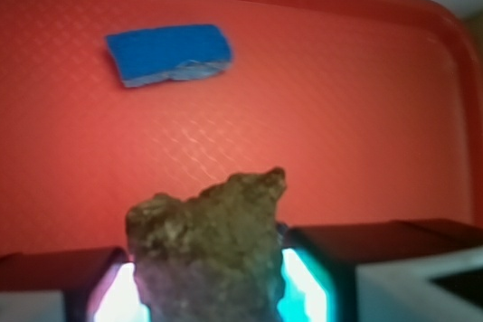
Question: please estimate depth for the blue sponge at (x=180, y=52)
Answer: About 169 mm

Question: gripper aperture needed for the blue sponge at (x=180, y=52)?
Answer: About 29 mm

Question: Give me the longest visible dimension of the blue sponge at (x=180, y=52).
Answer: About 66 mm

